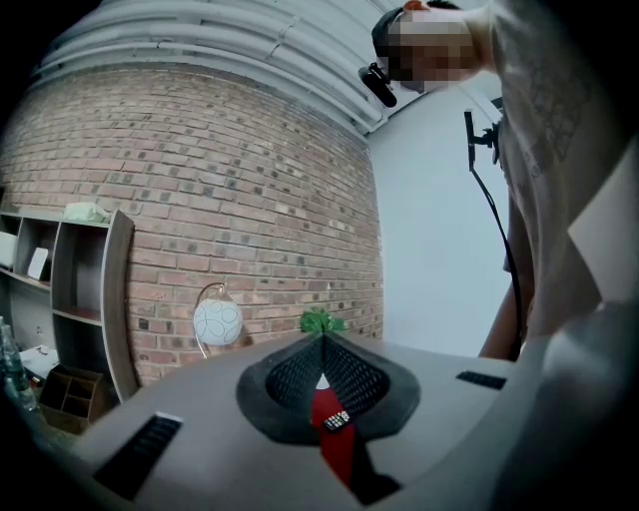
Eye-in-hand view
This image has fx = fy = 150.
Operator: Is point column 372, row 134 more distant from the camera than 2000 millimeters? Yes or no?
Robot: No.
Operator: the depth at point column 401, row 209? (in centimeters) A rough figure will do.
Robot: Its depth is about 105 centimeters.
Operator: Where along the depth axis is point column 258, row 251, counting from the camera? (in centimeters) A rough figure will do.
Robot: That's 61 centimeters.
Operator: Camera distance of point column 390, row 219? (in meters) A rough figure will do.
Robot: It's 1.12 meters away.
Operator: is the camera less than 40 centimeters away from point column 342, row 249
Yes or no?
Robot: No.
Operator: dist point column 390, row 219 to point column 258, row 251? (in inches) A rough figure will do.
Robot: Straight line: 40 inches.
